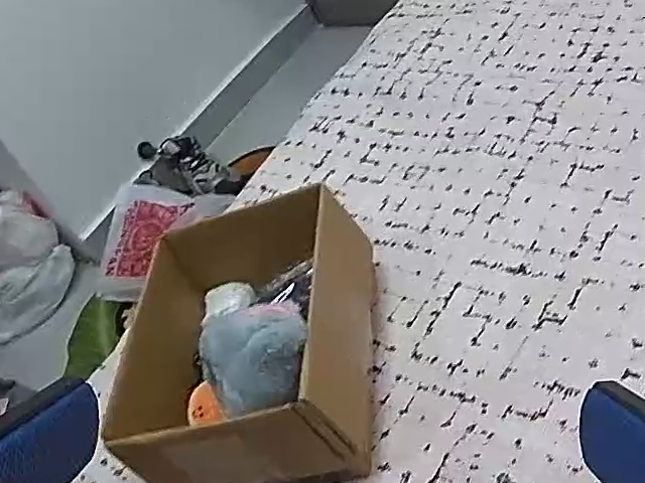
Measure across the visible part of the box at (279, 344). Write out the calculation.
True size ≈ 17.9 cm
Edges: (123, 343), (373, 345)
Size in pixels = √((373 − 123)² + (345 − 343)²) = 250 px
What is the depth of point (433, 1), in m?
0.872
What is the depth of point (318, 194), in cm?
55.3
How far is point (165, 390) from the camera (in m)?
0.534
